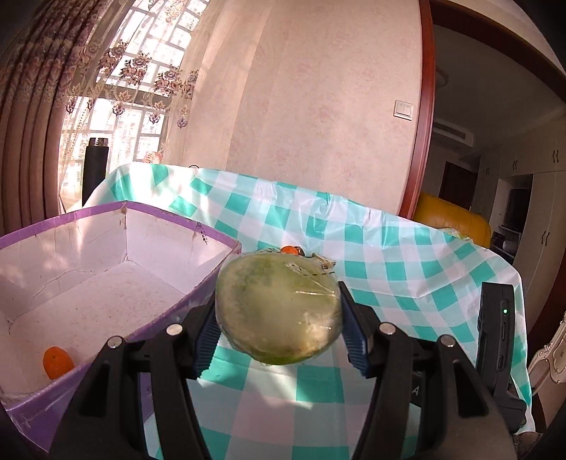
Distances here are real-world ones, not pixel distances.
From point 139,256 to point 433,314 it is 62 cm.
Measured point to point, point 388,133 and point 222,341 are 100 cm apart.
Point 433,314 appears at a camera distance of 38 cm.
The distance from point 132,329 to point 204,207 is 35 cm.
Measured from the camera, point 222,341 is 24 cm away.
Seen from the camera, point 204,207 lies at a depth of 51 cm.
